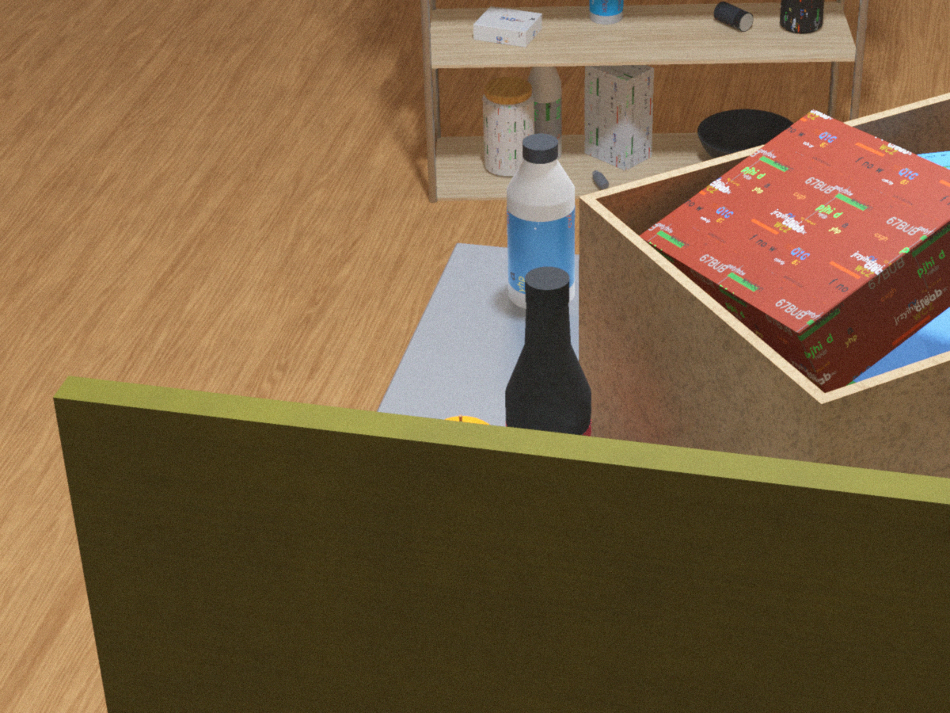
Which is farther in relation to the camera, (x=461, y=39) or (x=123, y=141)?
(x=123, y=141)

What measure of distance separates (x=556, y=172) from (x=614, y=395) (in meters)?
0.266

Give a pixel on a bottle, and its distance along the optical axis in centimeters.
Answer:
[539, 215], 168.8 centimeters

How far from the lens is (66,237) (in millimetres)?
3306

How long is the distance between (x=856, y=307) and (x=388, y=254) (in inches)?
77.62

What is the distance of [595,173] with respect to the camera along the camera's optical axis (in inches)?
133.51

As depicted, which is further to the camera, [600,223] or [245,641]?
[600,223]

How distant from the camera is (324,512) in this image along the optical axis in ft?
3.351

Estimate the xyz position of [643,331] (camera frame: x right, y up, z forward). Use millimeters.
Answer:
(119, 18, 1424)

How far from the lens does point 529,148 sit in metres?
1.672

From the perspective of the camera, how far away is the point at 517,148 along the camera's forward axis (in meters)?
3.391

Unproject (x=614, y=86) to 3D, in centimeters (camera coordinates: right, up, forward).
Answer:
(23.4, 45.2, 336.7)

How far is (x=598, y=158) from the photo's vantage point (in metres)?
3.469

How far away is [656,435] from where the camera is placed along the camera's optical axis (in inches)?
57.12

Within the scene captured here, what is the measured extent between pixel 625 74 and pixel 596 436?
6.223ft

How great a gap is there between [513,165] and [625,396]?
6.434 ft

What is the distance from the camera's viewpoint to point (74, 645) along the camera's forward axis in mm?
2471

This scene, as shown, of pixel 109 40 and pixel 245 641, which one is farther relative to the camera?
pixel 109 40
